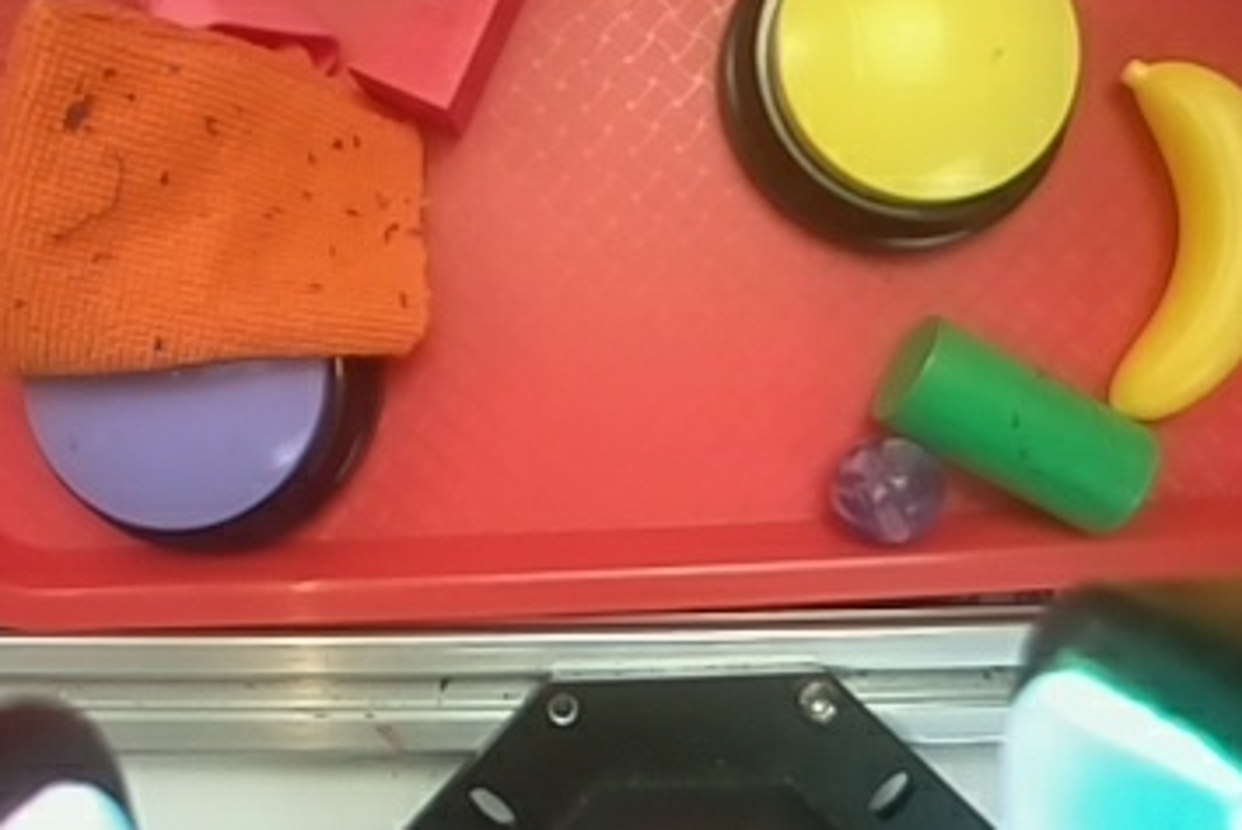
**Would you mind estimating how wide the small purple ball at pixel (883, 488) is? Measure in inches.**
roughly 1.1 in

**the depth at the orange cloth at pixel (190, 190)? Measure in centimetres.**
It's roughly 23.9 cm from the lens.

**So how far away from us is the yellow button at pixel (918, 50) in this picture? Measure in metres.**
Estimated at 0.260 m.

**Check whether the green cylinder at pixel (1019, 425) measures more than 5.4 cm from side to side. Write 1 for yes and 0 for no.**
0

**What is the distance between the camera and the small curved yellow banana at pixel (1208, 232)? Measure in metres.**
Roughly 0.276 m from the viewpoint.

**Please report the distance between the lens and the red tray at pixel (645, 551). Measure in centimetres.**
Somewhere near 28.4 cm.

